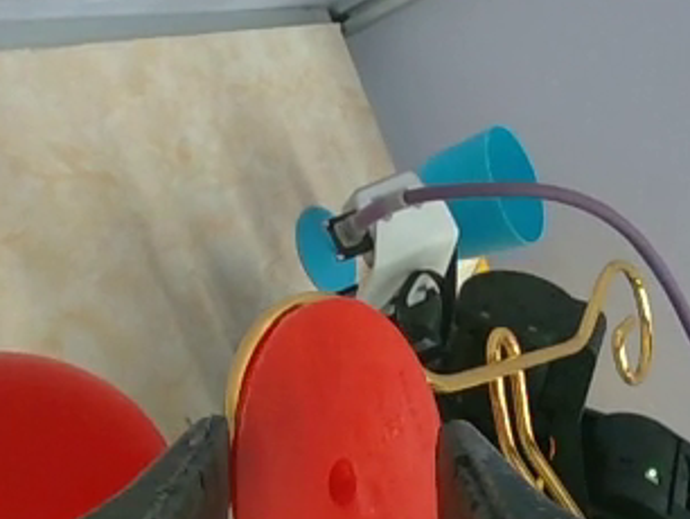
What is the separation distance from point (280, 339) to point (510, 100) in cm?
70.6

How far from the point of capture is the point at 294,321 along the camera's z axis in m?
0.164

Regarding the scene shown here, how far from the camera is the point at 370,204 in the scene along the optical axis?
45.6 centimetres

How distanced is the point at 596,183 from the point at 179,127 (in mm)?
402

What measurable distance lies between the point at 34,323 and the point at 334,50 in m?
0.438

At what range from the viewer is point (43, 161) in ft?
1.612

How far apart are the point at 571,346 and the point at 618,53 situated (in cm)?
46.3

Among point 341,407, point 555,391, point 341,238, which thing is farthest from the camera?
point 341,238

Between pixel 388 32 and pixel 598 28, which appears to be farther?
pixel 388 32

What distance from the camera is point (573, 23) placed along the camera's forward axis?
0.786 m

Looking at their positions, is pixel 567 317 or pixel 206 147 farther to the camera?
pixel 206 147

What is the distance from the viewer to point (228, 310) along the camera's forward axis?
58.3 cm

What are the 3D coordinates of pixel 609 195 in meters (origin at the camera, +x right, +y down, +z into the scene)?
(0.239, -0.057, 0.807)

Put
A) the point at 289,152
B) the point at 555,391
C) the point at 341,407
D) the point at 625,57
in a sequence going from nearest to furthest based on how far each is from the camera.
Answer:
the point at 341,407 < the point at 555,391 < the point at 289,152 < the point at 625,57

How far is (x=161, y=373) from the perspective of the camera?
516mm

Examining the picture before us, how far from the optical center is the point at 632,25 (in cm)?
76.4

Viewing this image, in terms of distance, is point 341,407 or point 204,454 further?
point 341,407

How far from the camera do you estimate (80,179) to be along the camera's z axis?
509 millimetres

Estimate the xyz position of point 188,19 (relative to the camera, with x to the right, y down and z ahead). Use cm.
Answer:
(-11.4, -17.4, 65.3)

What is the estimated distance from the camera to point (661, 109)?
769 mm

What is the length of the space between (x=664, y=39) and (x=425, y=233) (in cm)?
40.3

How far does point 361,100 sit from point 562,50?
0.598 feet

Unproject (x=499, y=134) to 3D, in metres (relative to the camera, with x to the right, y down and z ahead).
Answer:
(0.106, -0.085, 0.614)
